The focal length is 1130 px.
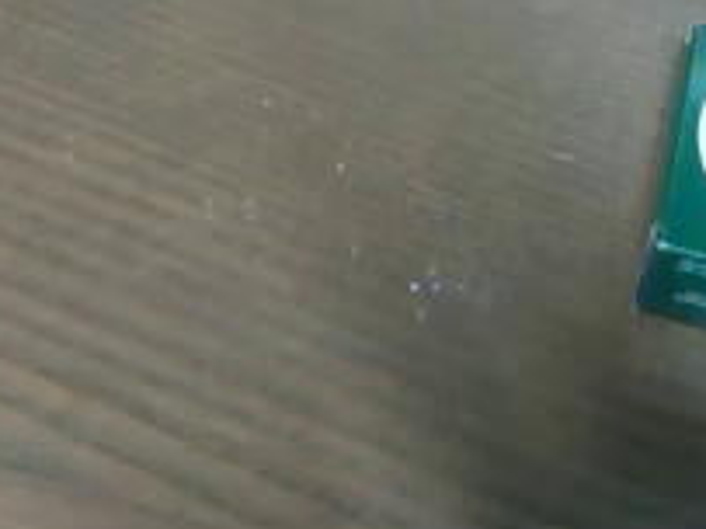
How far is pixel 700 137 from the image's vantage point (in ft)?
0.718

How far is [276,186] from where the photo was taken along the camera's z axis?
0.247 m

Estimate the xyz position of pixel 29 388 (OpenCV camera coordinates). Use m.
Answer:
(-0.056, 0.022, 0.224)

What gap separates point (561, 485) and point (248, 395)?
6.1 centimetres

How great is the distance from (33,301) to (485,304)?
85 mm

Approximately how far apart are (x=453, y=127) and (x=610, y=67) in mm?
42

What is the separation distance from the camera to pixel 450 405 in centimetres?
21.9

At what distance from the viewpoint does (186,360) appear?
8.89 inches

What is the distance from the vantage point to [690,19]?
27.2 centimetres

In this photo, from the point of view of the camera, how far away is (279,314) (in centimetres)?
23.0

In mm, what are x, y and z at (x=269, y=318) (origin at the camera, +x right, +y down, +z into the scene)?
(-15, 10, 230)

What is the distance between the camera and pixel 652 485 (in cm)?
20.8

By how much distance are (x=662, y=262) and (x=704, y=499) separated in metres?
0.046

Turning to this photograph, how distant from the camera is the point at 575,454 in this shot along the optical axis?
212mm

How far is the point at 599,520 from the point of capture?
0.205 m

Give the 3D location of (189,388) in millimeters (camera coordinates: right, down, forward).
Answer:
(-28, 23, 223)
